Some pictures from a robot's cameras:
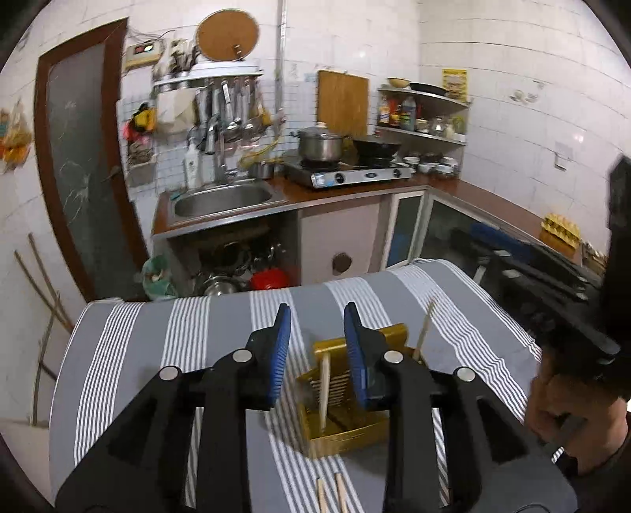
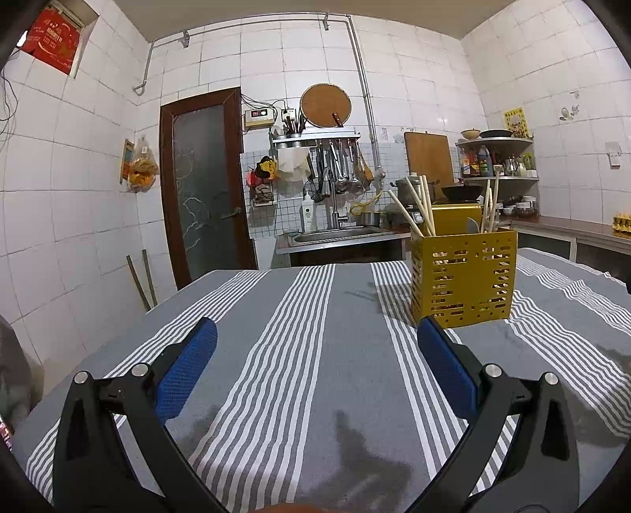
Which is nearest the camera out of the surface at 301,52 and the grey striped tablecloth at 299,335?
The grey striped tablecloth at 299,335
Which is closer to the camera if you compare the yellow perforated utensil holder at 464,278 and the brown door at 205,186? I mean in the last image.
The yellow perforated utensil holder
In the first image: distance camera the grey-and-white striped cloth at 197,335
39.9 centimeters
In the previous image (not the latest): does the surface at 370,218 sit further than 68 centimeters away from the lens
Yes
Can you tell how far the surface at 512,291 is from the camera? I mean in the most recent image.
26.1 centimeters
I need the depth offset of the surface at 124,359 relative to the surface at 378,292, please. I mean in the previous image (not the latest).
-21.5 centimeters
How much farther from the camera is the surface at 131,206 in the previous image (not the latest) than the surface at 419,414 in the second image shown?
93.8 centimeters
